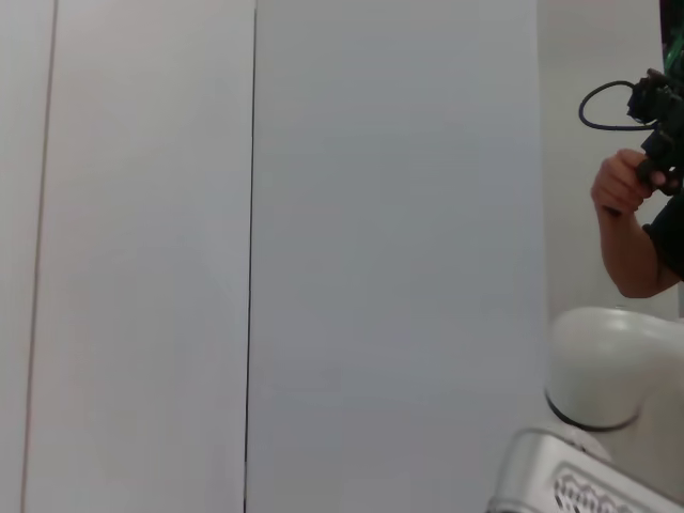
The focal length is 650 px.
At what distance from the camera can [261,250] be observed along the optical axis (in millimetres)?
820

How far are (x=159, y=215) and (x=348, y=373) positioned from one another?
12.14 inches

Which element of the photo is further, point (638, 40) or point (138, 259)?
point (638, 40)

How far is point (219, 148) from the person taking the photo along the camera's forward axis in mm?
747

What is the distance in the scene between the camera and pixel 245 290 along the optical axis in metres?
0.804

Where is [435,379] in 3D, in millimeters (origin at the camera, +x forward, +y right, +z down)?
(783, 121, 145)

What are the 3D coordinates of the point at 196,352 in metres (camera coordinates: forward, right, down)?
(0.687, -0.146, 0.098)

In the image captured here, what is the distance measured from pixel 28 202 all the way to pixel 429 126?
50.8 cm

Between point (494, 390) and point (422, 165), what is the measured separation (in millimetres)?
289

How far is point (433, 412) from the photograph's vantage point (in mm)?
779

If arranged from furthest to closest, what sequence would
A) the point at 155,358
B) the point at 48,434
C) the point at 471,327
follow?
the point at 471,327, the point at 155,358, the point at 48,434

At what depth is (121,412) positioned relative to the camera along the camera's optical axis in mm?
564

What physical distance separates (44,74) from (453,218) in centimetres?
49.1

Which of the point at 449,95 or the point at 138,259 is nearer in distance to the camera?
the point at 138,259

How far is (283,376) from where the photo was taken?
80.0 centimetres

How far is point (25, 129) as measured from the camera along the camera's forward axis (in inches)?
18.33

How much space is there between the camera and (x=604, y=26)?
1765 mm

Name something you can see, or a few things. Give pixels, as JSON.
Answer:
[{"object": "white arm housing", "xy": [599, 364]}]
